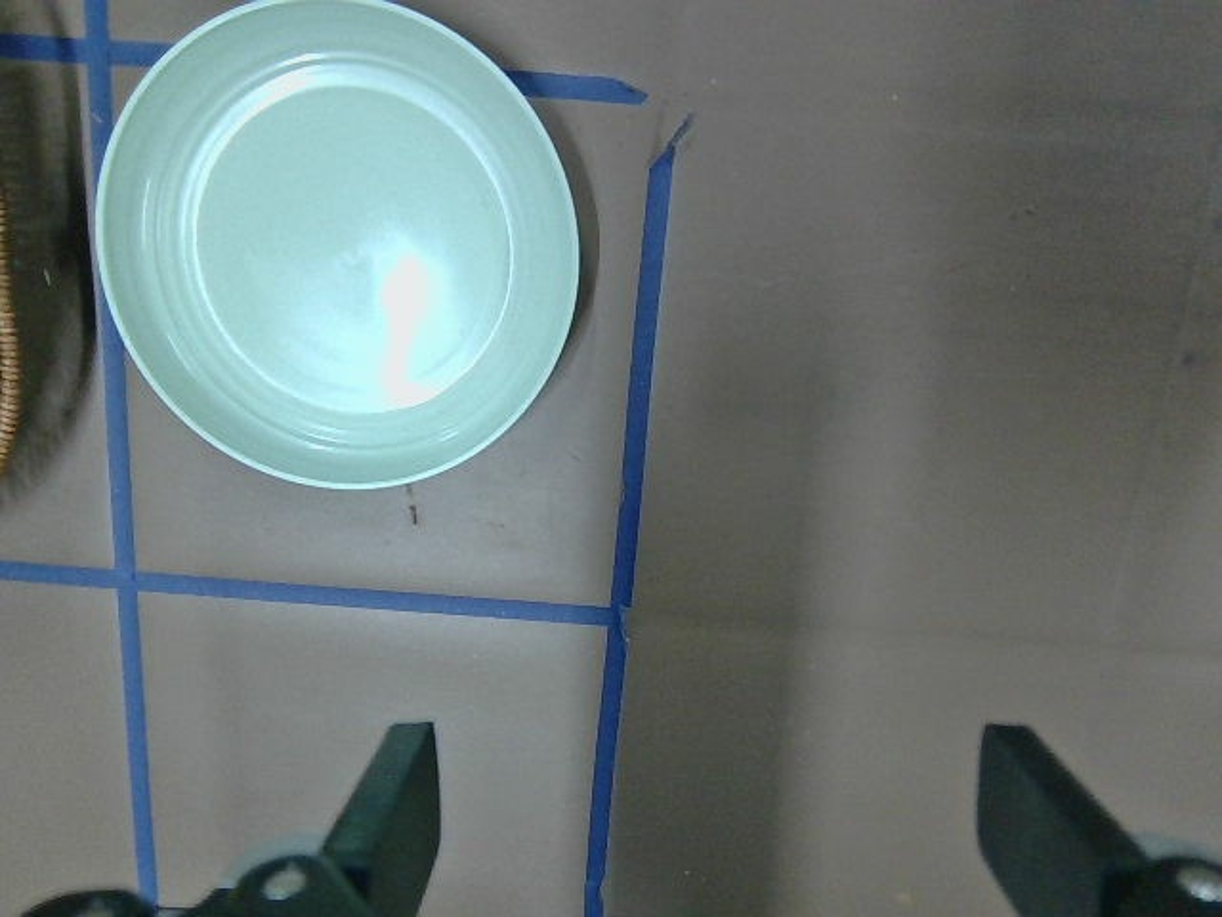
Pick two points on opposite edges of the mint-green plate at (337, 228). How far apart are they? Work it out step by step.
Actual span ≈ 19.8 cm
Edges: (98, 244), (577, 244)
Apparent span = 577 − 98 = 479 px
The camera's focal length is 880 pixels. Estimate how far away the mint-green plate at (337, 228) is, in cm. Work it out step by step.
Depth = focal length × actual span / apparent span = 880 × 19.8 / 479 = 36.4 cm
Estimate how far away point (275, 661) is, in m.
0.44
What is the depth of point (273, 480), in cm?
41.4
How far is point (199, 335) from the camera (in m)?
0.39
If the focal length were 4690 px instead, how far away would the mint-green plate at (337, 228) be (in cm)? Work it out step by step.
Depth = focal length × actual span / apparent span = 4690 × 19.8 / 479 = 193.9 cm
